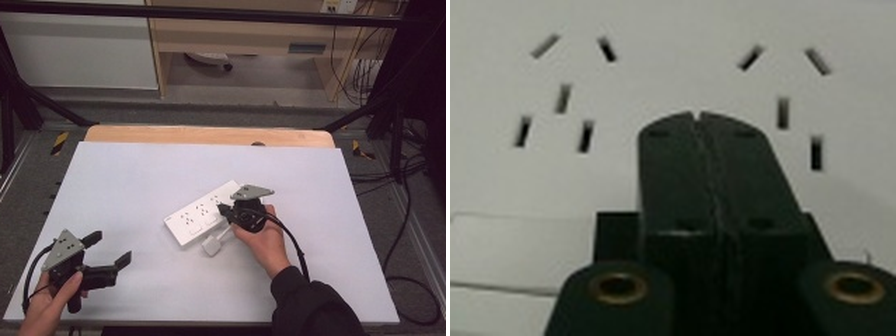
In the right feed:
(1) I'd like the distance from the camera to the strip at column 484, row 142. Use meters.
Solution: about 0.136 m
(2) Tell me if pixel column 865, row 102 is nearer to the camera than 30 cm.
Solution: yes
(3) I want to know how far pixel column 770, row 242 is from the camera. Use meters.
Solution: about 0.076 m
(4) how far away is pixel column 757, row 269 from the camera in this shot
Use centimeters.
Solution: about 7.7 cm
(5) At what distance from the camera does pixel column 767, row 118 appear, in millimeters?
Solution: about 137 mm
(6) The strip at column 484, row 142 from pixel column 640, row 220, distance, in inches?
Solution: about 2.5 in
